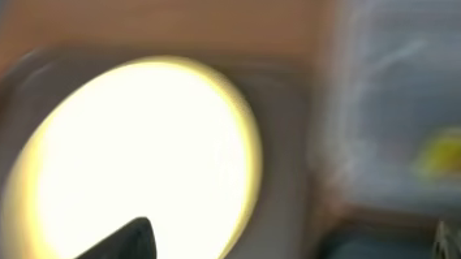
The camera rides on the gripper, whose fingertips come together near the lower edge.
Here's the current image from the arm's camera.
how far is the yellow plate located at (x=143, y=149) away from the gripper tips
About 27.1cm.

